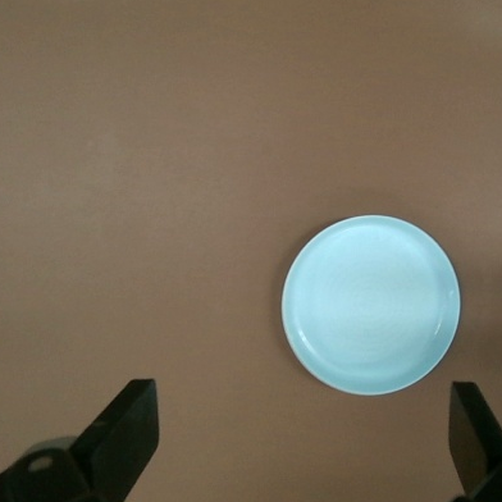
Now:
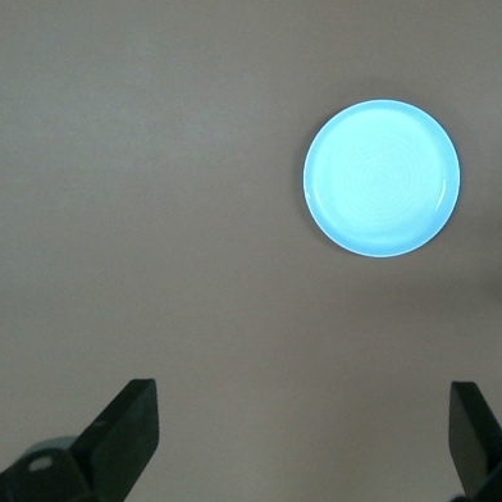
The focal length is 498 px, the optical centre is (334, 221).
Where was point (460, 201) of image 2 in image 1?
[460, 329]
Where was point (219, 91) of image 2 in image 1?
[191, 197]
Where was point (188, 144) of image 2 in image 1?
[151, 254]
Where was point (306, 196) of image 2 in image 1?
[284, 320]
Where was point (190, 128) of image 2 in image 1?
[154, 237]
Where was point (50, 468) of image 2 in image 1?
on the gripper
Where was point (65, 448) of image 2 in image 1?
on the gripper
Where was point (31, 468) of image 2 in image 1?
on the gripper
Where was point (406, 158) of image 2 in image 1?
[400, 279]
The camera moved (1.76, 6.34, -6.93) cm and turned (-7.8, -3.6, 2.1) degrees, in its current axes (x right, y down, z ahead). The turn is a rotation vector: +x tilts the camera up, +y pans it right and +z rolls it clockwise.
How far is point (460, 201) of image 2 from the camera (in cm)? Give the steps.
Match in image 1: (460, 329)
Lens distortion: small
With the camera's turn undone = (460, 329) rotated by (7.8, 3.6, -2.1) degrees = (494, 256)
Disparity in y = 256 - 201 = 55 px
Pixels from centre = 256 - 221 = 35 px
Depth = (focal length * move down - pixels from centre * move ahead) / disparity = (498 * 6.34 - 35 * (-6.93)) / 55 = (3157.32 - (-242.55)) / 55 = 3399.87 / 55 = 61.8 cm
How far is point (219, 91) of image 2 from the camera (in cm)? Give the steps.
Match in image 1: (191, 197)
Lens distortion: small
With the camera's turn undone = (191, 197) rotated by (7.8, 3.6, -2.1) degrees = (220, 134)
Disparity in y = 134 - 91 = 43 px
Pixels from centre = 134 - 221 = -87 px
Depth = (focal length * move down - pixels from centre * move ahead) / disparity = (498 * 6.34 - (-87) * (-6.93)) / 43 = (3157.32 - 602.91) / 43 = 2554.41 / 43 = 59.4 cm
